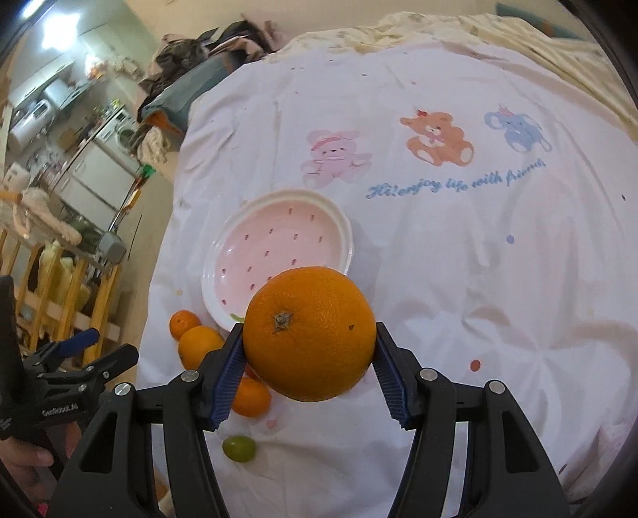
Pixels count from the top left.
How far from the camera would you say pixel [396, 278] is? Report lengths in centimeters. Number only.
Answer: 23.5
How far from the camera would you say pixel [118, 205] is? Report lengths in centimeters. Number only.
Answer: 193.0
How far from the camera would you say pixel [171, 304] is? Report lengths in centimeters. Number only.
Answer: 31.4
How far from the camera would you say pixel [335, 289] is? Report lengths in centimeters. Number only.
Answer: 10.4
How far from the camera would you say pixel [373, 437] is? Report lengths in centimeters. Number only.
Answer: 16.0
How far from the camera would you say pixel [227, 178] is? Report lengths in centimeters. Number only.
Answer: 40.7
